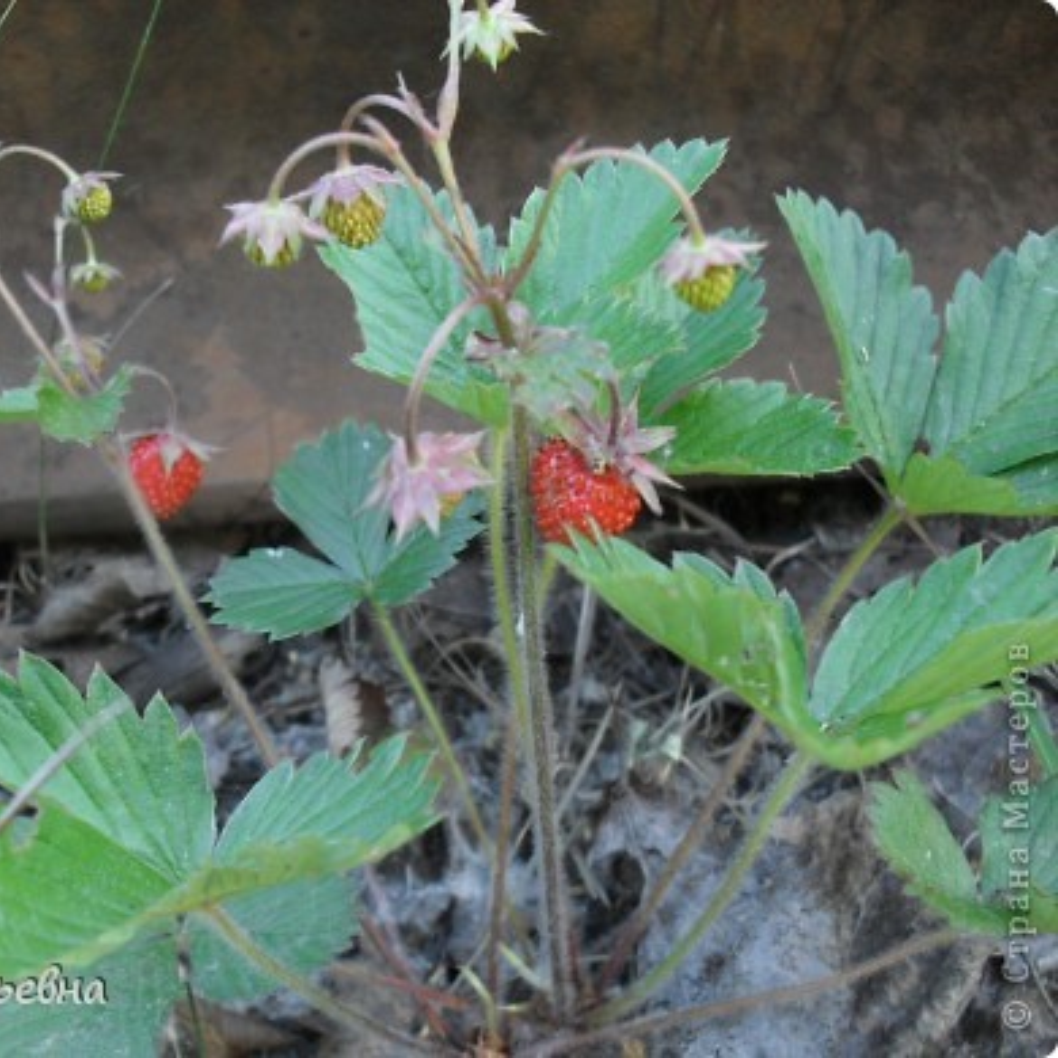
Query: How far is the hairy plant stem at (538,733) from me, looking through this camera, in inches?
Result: Estimated at 12in.
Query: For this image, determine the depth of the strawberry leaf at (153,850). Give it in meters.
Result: Roughly 0.30m.
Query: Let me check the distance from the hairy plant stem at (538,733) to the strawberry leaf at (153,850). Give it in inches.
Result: They're about 2in apart.
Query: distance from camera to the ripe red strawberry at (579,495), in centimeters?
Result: That's 29cm.
